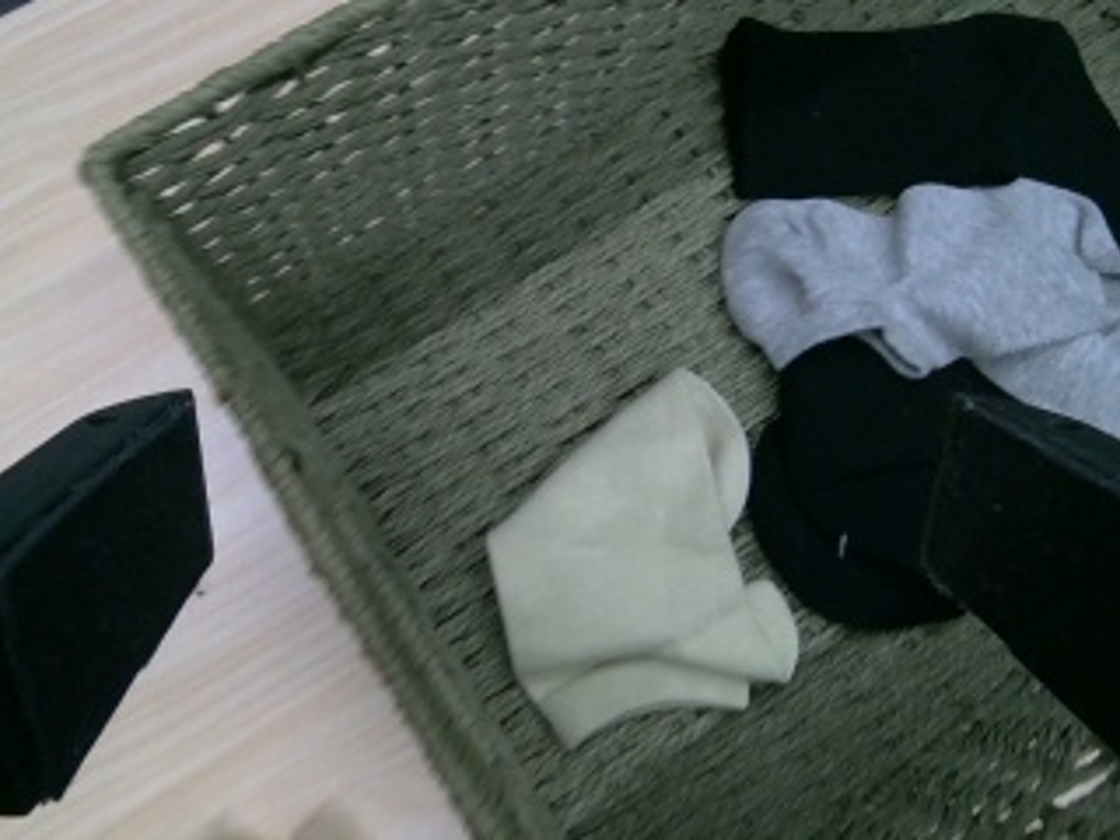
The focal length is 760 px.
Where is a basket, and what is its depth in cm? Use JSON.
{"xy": [299, 211], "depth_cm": 23.5}
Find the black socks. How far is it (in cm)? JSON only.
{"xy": [894, 106], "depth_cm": 29.9}
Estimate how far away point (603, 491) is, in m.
0.255
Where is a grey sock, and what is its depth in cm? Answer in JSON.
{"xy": [981, 292], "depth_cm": 26.2}
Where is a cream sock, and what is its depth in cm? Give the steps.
Location: (638, 561)
Edge pixels: (597, 433), (670, 707)
Size in pixels = √((670 − 597)² + (707 − 433)²) = 284 px
Real size ≈ 9.2 cm
Depth = focal length × real size ÷ size in pixels = 760 × 9.2 ÷ 284 = 24.6 cm
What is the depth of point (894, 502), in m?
0.259
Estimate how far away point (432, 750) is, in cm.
14.8
